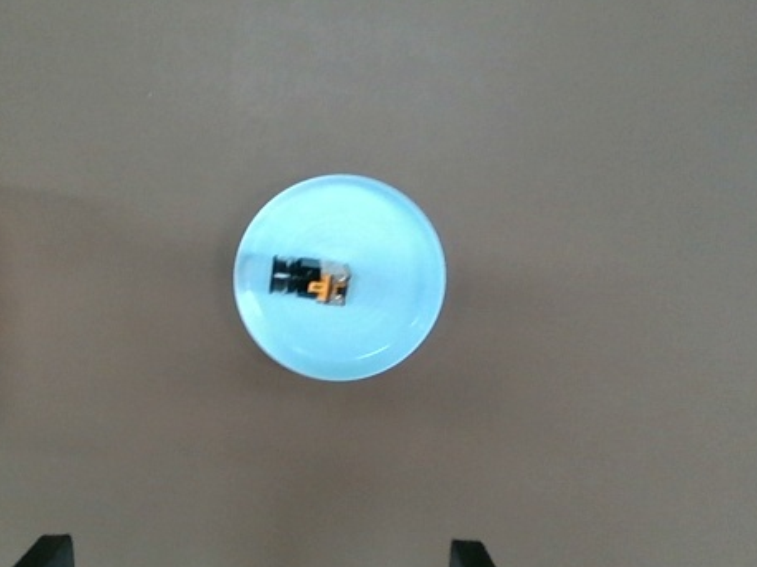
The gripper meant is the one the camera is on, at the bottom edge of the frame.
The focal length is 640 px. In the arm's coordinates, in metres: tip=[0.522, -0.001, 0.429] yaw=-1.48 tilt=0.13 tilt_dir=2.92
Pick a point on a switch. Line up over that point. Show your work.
Switch: pixel (318, 280)
Going straight down, the gripper lands at: (312, 280)
Error right in the image ≈ 0.005 m
Error up in the image ≈ 0.001 m
Image right, in the arm's axes = (cos(yaw), sin(yaw)) = (cos(-1.48), sin(-1.48)) = (0.091, -0.996)
Image up, in the arm's axes = (-sin(yaw), cos(yaw)) = (0.996, 0.091)
Move = error right * image right + error up * image up = 0.005 * (0.091, -0.996) + 0.001 * (0.996, 0.091) = (0.001, -0.005) m
Target = tip + move = (0.522, -0.001) + (0.001, -0.005) = (0.523, -0.006) m
Distance to move = sqrt(0.001^2 + (-0.005)^2) = 0.005 m
Lined up before the move (within 0.02 m)? 0.005 < 0.02, so yes
